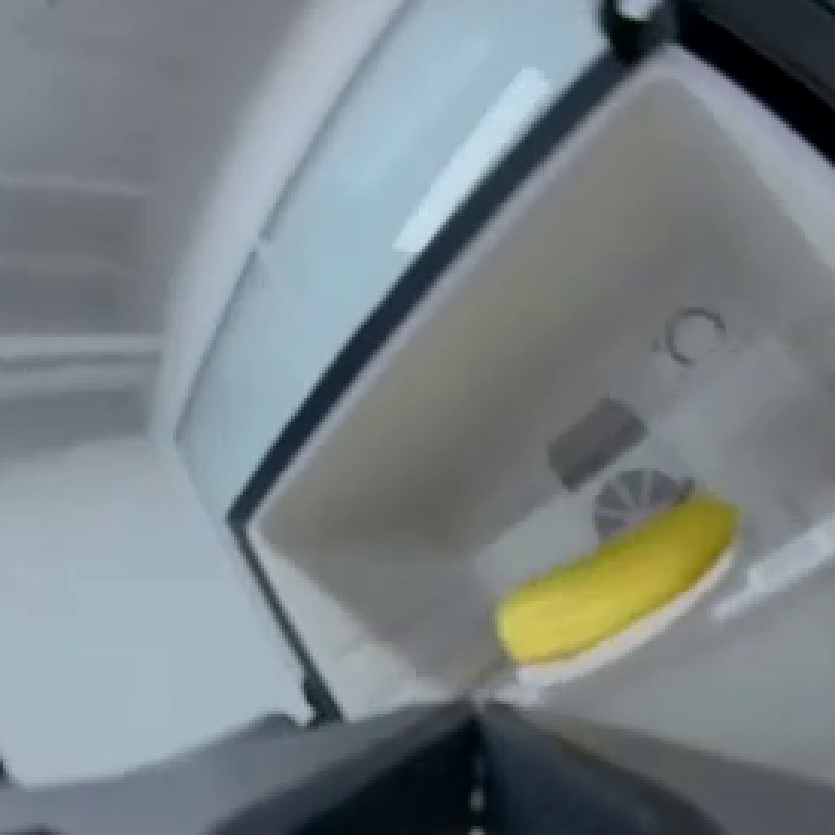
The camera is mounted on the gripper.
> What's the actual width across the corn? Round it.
Roughly 4 centimetres
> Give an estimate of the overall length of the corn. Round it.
Roughly 15 centimetres
